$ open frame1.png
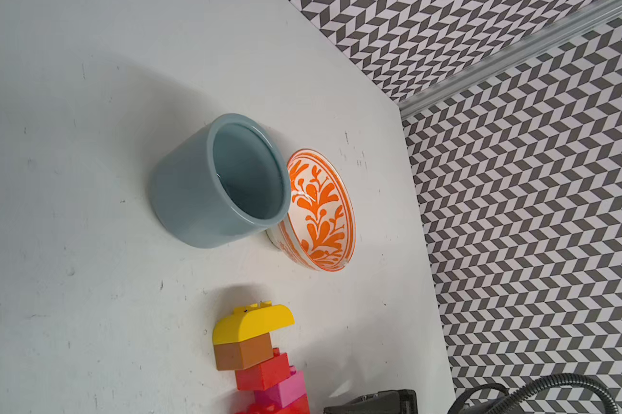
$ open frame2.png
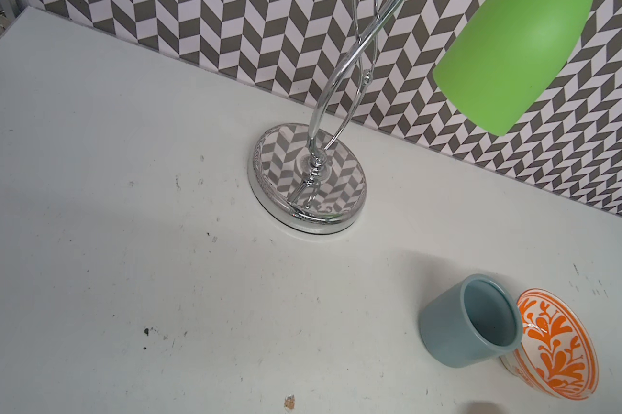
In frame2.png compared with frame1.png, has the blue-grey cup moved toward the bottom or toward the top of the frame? toward the bottom
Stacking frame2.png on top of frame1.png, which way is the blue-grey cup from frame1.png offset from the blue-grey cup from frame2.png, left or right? left
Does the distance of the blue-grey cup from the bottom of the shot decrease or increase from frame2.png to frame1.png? increase
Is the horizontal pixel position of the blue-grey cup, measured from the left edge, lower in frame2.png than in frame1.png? no
